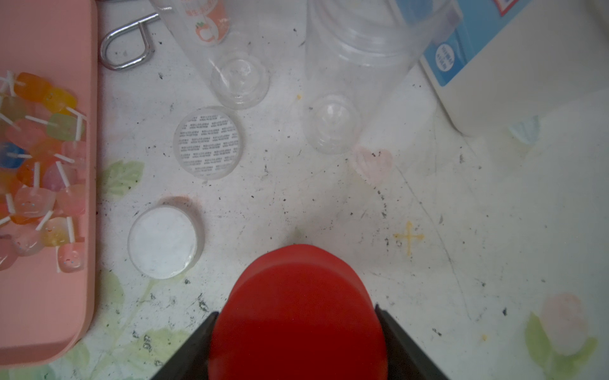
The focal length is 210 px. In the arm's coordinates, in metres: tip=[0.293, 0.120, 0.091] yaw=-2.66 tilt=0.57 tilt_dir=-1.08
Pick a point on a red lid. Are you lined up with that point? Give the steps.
Red lid: pixel (299, 326)
Spot straight below the gripper: (300, 320)
Error right in the image ≈ 0.000 m
Error up in the image ≈ 0.008 m, after correcting for the viewing angle (in raw pixels, the point is below the landing spot)
Image right, in the arm's axes = (cos(yaw), sin(yaw)) = (cos(-2.66), sin(-2.66)) = (-0.886, -0.463)
Image up, in the arm's axes = (-sin(yaw), cos(yaw)) = (0.463, -0.886)
Move = error right × image right + error up × image up = 0.000 × (-0.886, -0.463) + 0.008 × (0.463, -0.886) = (0.004, -0.007) m
Goal = tip + move = (0.293, 0.120) + (0.004, -0.007) = (0.297, 0.113) m
Distance to move = √(0.004² + (-0.007)²) = 0.008 m
Lined up (within 0.02 m)? 0.008 < 0.02, so yes
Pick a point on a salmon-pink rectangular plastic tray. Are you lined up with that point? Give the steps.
Salmon-pink rectangular plastic tray: pixel (47, 29)
Spot straight below the gripper: (300, 320)
Error right in the image ≈ -0.231 m
Error up in the image ≈ 0.204 m
Image right, in the arm's axes = (cos(yaw), sin(yaw)) = (cos(-2.66), sin(-2.66)) = (-0.886, -0.463)
Image up, in the arm's axes = (-sin(yaw), cos(yaw)) = (0.463, -0.886)
Move = error right × image right + error up × image up = -0.231 × (-0.886, -0.463) + 0.204 × (0.463, -0.886) = (0.299, -0.074) m
Goal = tip + move = (0.293, 0.120) + (0.299, -0.074) = (0.592, 0.046) m
Distance to move = √(0.299² + (-0.074)²) = 0.308 m
Lined up (within 0.02 m)? 0.308 ≥ 0.02, so no
